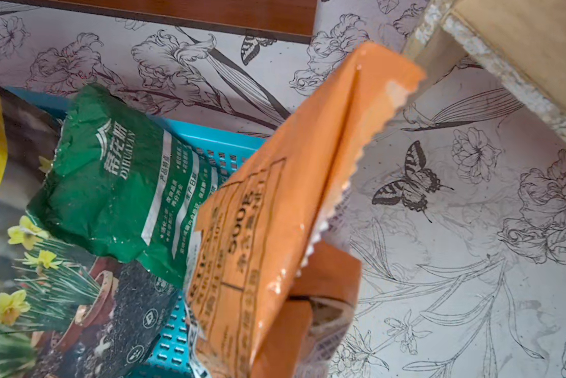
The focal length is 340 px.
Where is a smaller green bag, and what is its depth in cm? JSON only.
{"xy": [127, 188], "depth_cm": 23.6}
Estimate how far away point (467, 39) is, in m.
0.201
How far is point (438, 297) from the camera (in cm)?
35.8
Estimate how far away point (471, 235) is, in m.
0.375
